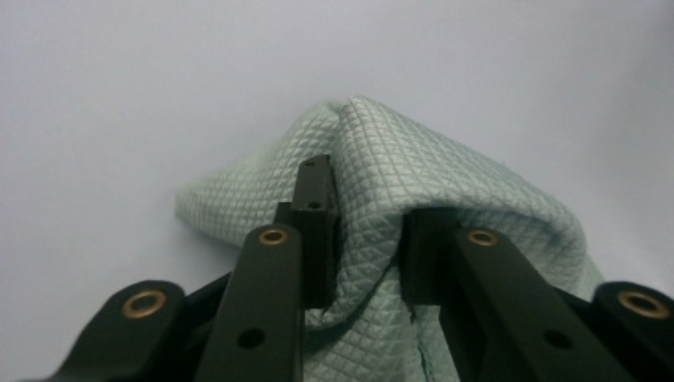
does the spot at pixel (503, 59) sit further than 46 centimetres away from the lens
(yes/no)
No.

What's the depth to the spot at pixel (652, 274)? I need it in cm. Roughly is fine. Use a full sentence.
In this image, the depth of the spot at pixel (652, 274) is roughly 15 centimetres.

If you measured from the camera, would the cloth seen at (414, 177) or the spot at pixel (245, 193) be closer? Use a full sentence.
Between the cloth seen at (414, 177) and the spot at pixel (245, 193), the one more in the foreground is the cloth seen at (414, 177).

